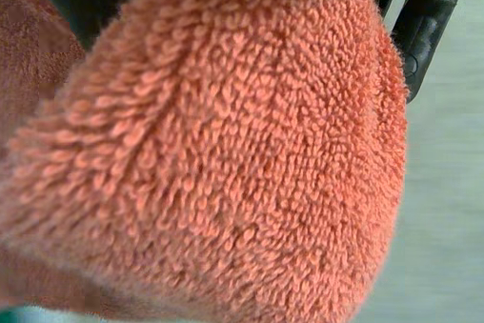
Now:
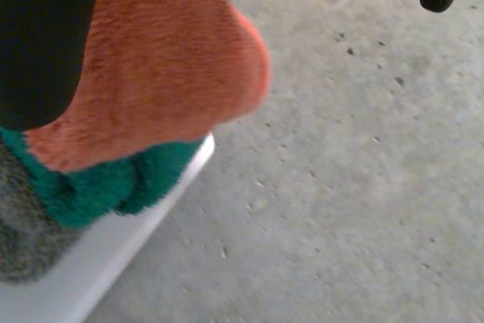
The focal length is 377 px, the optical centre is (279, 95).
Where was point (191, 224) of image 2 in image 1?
out of view
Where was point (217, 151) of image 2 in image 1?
out of view
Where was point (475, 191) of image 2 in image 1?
out of view
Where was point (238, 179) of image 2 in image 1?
out of view
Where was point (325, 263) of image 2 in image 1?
out of view
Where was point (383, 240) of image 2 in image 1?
out of view
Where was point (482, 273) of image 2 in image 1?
out of view
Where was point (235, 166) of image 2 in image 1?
out of view
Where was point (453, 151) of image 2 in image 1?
out of view
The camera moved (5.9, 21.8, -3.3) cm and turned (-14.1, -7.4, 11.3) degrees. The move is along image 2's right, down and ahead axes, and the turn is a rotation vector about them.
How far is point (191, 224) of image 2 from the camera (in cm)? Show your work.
Match in image 1: out of view, so can't triangulate
Depth by eye ≈ 53.9 cm
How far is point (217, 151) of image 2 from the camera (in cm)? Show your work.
Match in image 1: out of view, so can't triangulate
Depth by eye ≈ 51.7 cm
